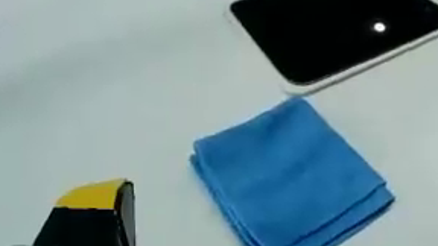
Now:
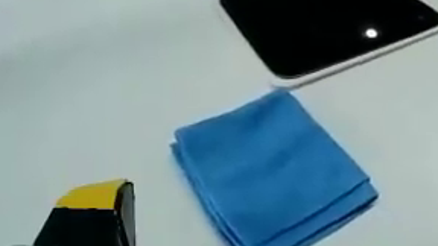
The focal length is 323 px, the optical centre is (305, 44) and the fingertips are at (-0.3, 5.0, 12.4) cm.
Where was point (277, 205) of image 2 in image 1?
[295, 213]
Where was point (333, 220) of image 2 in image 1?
[352, 225]
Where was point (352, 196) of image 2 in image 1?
[369, 201]
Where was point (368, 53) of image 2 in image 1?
[381, 56]
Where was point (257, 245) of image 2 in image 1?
out of view
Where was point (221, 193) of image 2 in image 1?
[242, 203]
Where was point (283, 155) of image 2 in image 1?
[300, 163]
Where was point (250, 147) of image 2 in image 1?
[267, 156]
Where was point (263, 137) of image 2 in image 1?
[280, 146]
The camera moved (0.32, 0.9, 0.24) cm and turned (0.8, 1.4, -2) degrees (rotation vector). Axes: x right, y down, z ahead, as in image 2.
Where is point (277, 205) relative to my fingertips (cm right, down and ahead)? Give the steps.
Same point in image 1: (295, 213)
Lens distortion: too large to triangulate
Depth ≈ 16.4 cm
Right of the camera ≈ -1.6 cm
Down from the camera ≈ 9.0 cm
From the fingertips = (right, down, depth) − fingertips = (-1.6, 9.0, 16.4) − (-0.3, 5.0, 12.4) = (-1.3, 4.0, 4.0) cm
Between the fingers? no
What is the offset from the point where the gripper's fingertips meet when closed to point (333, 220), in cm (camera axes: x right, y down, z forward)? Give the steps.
Same point in image 1: (352, 225)
Lens distortion: too large to triangulate
Depth ≈ 16.2 cm
Right of the camera ≈ 1.6 cm
Down from the camera ≈ 9.9 cm
From the fingertips = (right, down, depth) − fingertips = (1.6, 9.9, 16.2) − (-0.3, 5.0, 12.4) = (1.9, 4.9, 3.8) cm
Between the fingers? no
